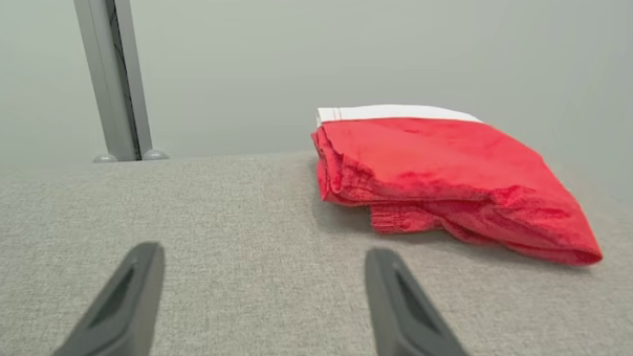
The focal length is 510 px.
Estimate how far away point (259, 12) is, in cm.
62.0
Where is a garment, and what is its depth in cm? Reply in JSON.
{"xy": [419, 162], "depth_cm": 29.6}
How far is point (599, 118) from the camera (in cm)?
69.3
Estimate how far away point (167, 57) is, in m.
0.647
